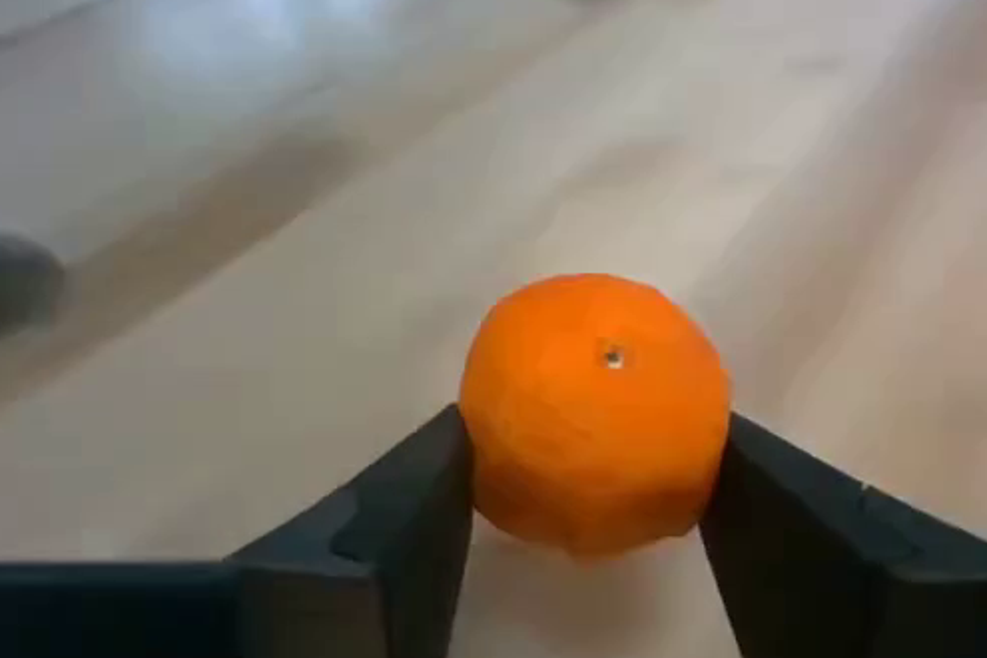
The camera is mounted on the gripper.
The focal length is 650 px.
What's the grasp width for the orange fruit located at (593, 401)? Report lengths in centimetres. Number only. 3.7
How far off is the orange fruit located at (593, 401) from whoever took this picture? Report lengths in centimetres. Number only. 8.4
